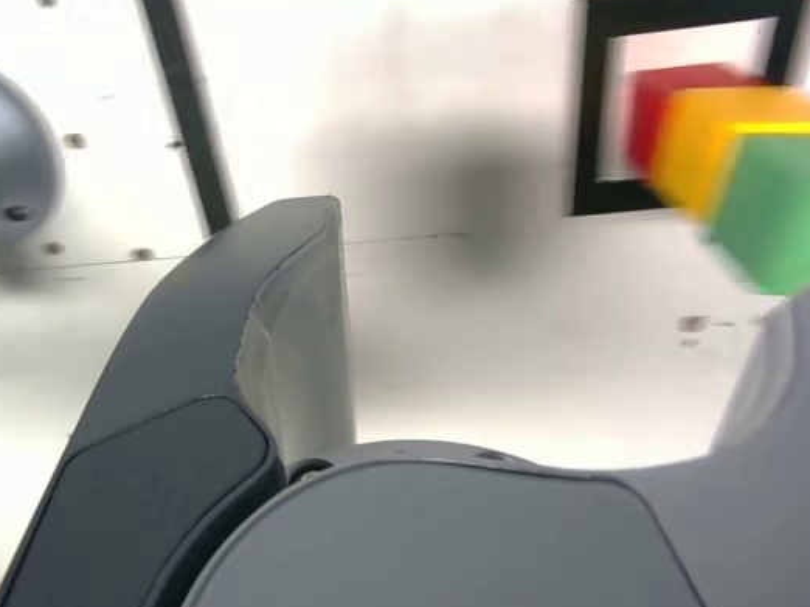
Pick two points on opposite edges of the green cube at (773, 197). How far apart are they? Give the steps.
True size ~ 5.0 cm
Endpoints: (773, 137), (773, 292)
Apparent size = 292 - 137 = 155 px
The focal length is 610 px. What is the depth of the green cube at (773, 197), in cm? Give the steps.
Depth = focal length * true size / apparent size = 610 * 5.0 / 155 = 19.7 cm
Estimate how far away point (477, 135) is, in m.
0.291
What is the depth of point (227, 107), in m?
0.291
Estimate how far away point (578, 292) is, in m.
0.336
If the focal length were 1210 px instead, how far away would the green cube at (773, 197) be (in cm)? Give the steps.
Depth = focal length * true size / apparent size = 1210 * 5.0 / 155 = 39.0 cm
